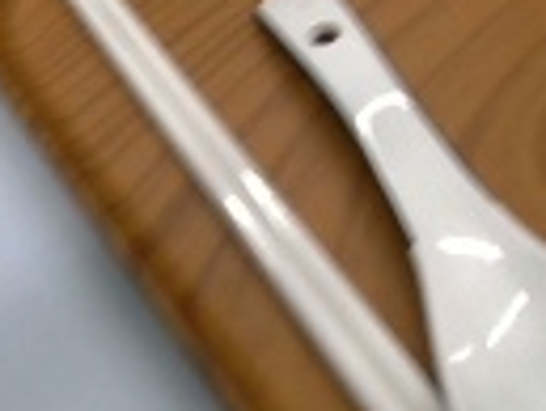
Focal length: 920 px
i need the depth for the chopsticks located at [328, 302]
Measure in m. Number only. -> 0.172
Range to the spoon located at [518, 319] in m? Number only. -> 0.160
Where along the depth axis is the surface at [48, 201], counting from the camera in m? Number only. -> 0.188
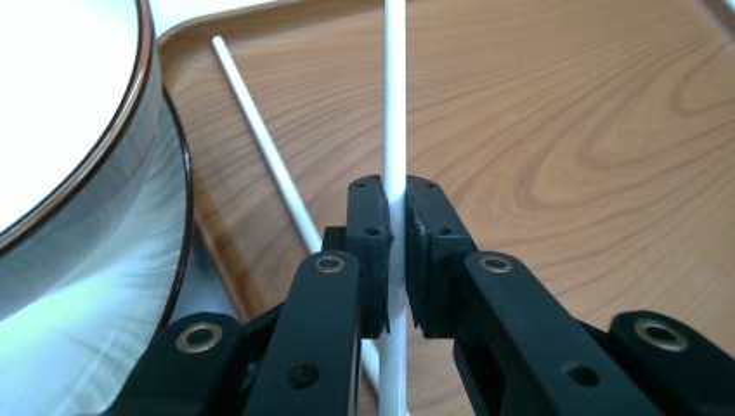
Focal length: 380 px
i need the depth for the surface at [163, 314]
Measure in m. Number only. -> 0.093
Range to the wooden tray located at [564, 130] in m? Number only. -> 0.193
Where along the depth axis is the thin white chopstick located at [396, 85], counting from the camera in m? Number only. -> 0.109
